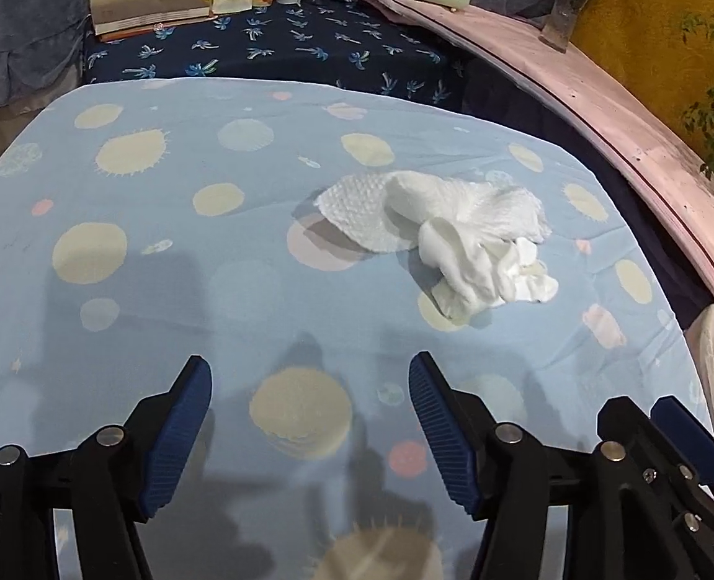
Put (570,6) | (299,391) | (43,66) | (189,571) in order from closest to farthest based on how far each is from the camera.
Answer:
(189,571) → (299,391) → (43,66) → (570,6)

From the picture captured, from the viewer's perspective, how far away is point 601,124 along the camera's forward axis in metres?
0.46

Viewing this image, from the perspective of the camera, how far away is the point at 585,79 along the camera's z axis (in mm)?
688

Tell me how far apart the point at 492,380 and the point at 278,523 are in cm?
13.7

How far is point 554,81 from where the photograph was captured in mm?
504

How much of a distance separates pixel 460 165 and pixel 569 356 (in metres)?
0.19

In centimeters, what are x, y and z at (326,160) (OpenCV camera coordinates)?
(-2.2, -10.0, 28.4)

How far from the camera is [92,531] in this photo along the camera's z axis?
0.142 feet

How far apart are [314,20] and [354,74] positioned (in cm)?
21.4

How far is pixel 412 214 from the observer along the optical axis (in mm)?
232

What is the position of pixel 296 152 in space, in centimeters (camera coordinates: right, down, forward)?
(-4.6, -10.7, 28.2)

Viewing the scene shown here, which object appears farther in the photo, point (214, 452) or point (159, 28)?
point (159, 28)

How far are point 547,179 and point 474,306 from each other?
244 mm

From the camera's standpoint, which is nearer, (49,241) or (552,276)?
(49,241)

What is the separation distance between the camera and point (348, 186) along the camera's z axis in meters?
0.21

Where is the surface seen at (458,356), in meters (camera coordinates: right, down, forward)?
(0.059, 0.038, 0.212)

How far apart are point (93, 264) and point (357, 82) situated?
540mm

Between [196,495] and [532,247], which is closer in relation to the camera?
[196,495]

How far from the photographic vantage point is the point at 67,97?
0.29m

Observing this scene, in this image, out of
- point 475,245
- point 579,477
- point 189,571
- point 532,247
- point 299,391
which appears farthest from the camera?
point 532,247

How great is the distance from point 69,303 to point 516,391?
0.26 metres

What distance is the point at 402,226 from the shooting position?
0.23m

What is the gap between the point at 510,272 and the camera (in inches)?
8.39
